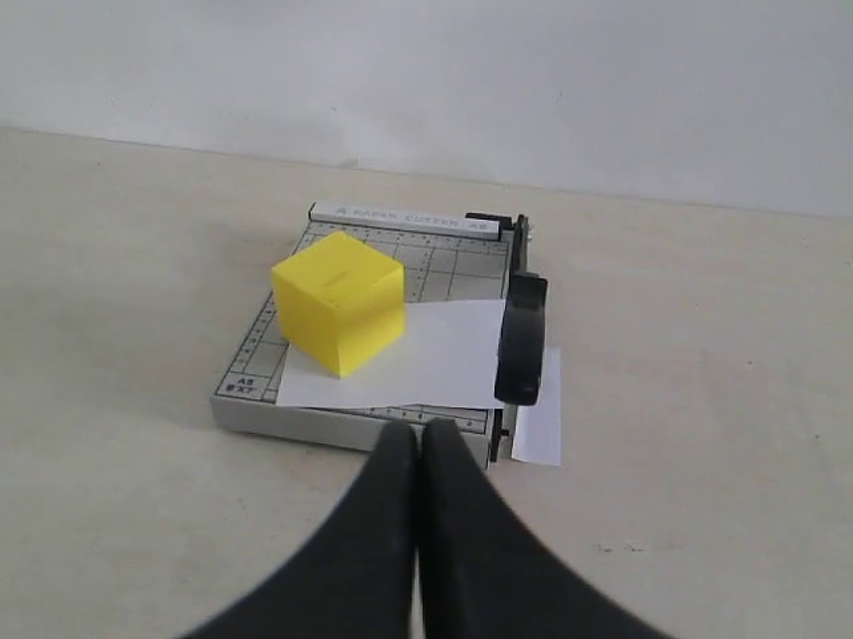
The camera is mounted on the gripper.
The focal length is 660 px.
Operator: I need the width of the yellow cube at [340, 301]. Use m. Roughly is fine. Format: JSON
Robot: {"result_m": 0.09}
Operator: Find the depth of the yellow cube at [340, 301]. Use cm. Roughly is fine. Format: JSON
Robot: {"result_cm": 39}
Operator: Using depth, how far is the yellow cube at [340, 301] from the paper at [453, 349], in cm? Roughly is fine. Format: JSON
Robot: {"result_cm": 9}
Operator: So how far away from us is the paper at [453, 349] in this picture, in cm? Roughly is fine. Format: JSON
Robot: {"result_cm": 45}
